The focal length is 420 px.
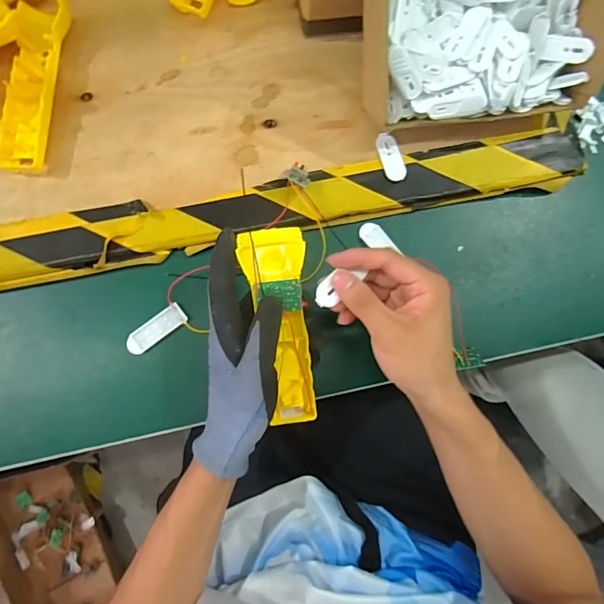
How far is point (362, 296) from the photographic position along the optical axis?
11.86 inches

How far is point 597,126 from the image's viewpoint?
0.439 metres

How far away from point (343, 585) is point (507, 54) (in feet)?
1.619

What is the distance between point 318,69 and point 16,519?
3.933 feet

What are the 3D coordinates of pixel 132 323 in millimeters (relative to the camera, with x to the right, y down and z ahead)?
(-158, 20, 388)

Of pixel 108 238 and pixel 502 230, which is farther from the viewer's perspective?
pixel 502 230

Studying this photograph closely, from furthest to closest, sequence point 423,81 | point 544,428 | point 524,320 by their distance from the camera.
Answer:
point 544,428
point 524,320
point 423,81

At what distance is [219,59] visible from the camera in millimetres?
418

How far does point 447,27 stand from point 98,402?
451mm

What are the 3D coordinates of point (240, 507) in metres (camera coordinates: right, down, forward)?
(-0.068, 0.225, 0.457)

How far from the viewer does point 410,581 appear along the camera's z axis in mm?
385

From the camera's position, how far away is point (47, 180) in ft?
1.268

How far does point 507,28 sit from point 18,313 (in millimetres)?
509

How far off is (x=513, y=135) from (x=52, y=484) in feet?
3.934

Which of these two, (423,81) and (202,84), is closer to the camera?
(423,81)

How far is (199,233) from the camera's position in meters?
0.394

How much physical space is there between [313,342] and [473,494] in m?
0.190

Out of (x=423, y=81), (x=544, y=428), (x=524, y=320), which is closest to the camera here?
(x=423, y=81)

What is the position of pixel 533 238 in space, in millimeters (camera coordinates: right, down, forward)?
(234, -64, 425)

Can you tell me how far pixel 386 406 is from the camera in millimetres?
454

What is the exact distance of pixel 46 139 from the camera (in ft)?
1.241

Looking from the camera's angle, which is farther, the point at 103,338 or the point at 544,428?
the point at 544,428

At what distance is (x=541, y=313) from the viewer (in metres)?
0.413
